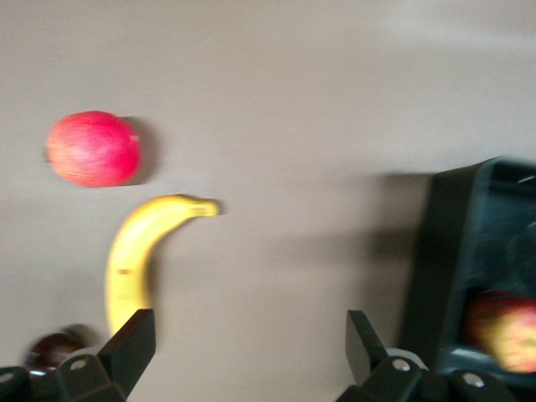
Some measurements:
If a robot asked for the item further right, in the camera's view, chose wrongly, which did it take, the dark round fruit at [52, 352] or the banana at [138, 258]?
The dark round fruit
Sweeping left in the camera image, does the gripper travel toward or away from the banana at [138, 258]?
Toward
